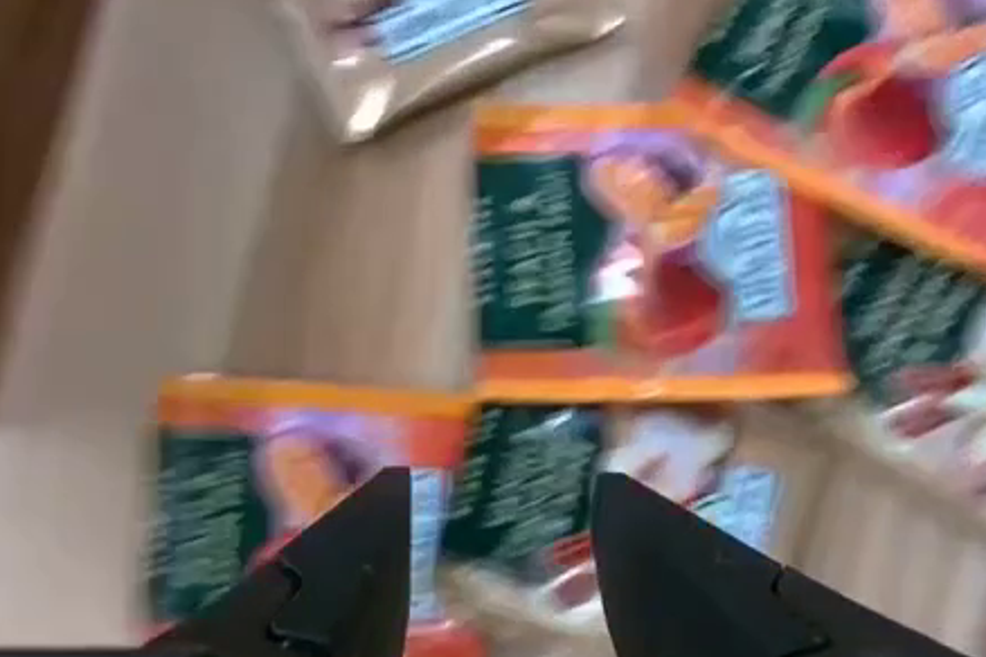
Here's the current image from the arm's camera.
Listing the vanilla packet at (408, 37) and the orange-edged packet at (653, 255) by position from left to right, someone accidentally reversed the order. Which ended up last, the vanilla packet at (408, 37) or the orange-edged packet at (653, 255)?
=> The vanilla packet
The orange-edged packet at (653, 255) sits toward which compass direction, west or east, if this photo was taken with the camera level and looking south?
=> West
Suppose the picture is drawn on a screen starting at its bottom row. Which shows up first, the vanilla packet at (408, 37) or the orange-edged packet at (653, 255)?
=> The orange-edged packet
